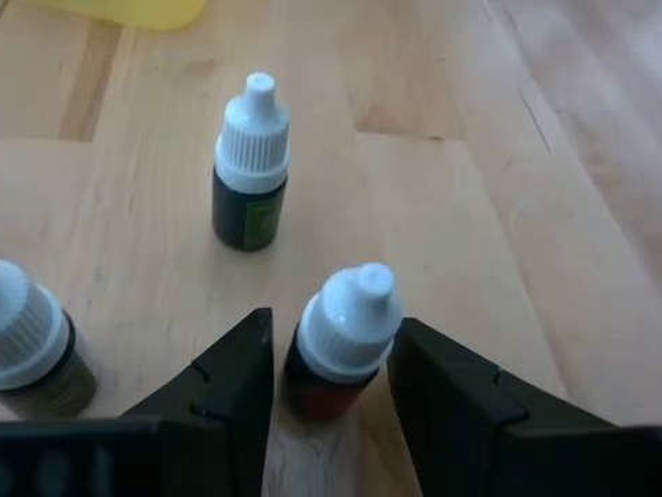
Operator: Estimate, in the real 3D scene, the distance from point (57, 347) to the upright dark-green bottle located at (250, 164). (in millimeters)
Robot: 53 millimeters
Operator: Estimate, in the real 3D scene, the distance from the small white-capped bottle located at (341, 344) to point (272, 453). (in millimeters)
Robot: 39 millimeters
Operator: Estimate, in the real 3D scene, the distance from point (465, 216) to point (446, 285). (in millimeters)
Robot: 30 millimeters
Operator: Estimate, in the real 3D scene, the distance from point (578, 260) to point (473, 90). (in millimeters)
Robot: 86 millimeters
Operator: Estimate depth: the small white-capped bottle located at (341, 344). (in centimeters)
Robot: 7.6 centimeters
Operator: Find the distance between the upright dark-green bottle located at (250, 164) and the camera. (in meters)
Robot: 0.099 meters
